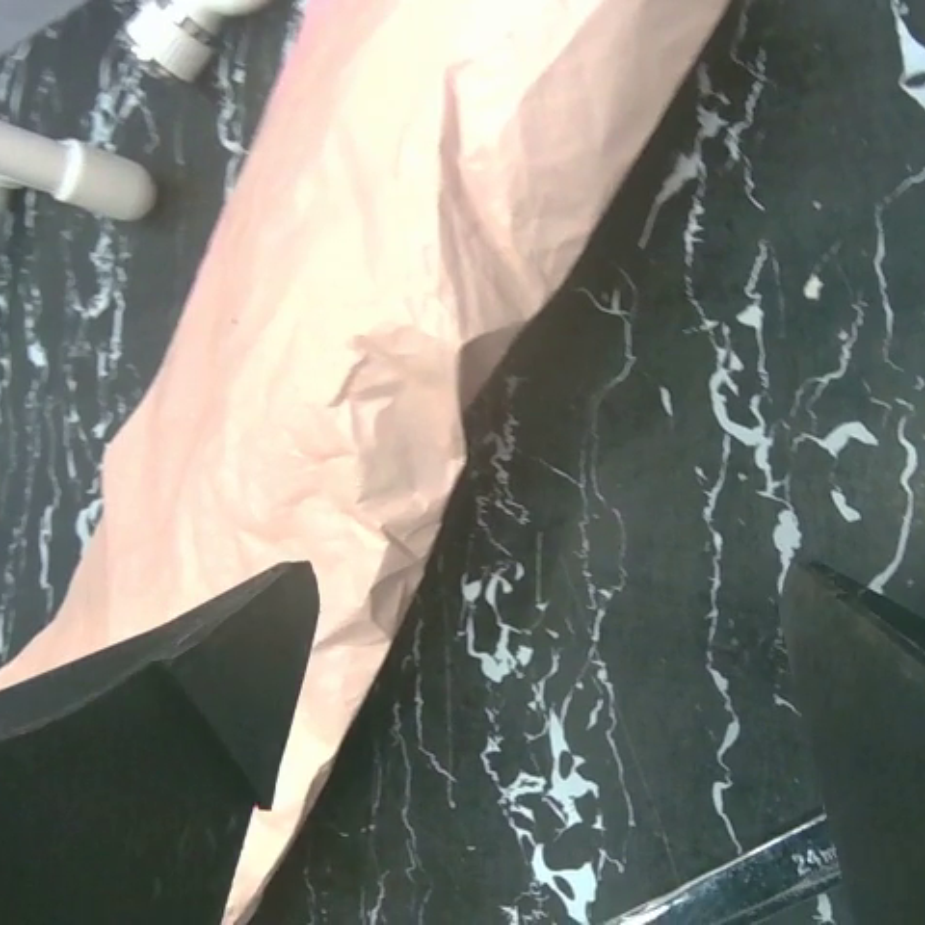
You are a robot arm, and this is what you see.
- Say whether the paper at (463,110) is less than 200 millimetres from the pincer tips.
- Yep
